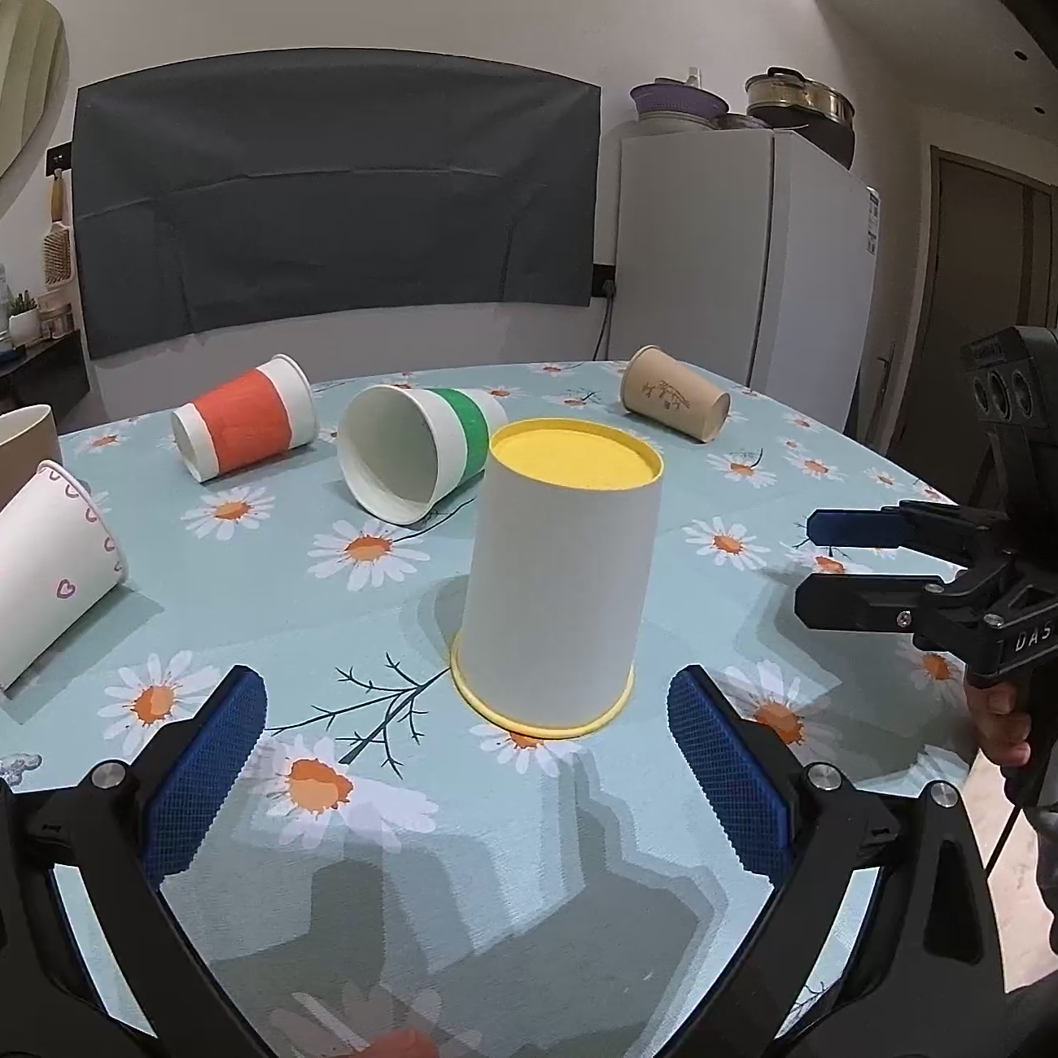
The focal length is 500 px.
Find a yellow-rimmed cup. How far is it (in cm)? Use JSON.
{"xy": [560, 570], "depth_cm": 13.5}
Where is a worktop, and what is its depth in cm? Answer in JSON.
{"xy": [548, 854], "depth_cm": 12.5}
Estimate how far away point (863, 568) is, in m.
0.251
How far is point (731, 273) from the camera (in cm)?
79.7
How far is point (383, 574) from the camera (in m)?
0.237
